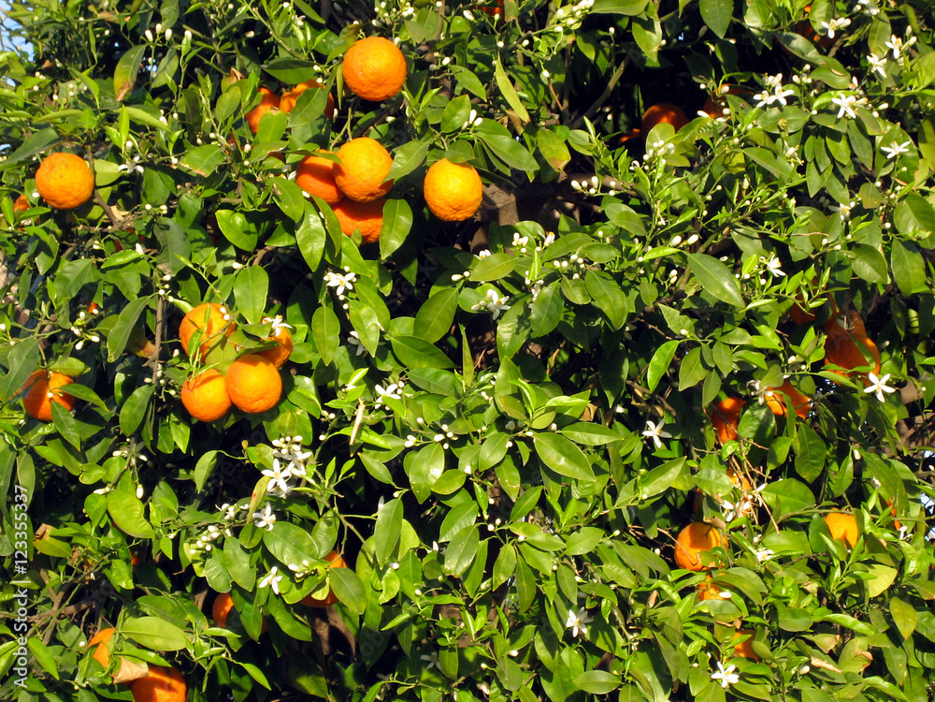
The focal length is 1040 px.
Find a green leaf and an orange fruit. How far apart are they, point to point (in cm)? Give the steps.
Green leaf: pixel (387, 531), depth ≈ 117.5 cm
Orange fruit: pixel (374, 68), depth ≈ 114.7 cm
Gap in the image plane ≈ 51.5 cm
Depth gap = 117.5 - 114.7 = 2.8 cm
Total distance = √(gap in the image plane² + depth gap²) = √(51.5² + 2.8²) = 51.6 cm
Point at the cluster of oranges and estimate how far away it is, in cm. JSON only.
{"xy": [369, 156], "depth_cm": 117.7}
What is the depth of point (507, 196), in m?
1.433
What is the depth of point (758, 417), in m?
1.253
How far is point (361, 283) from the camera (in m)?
1.237
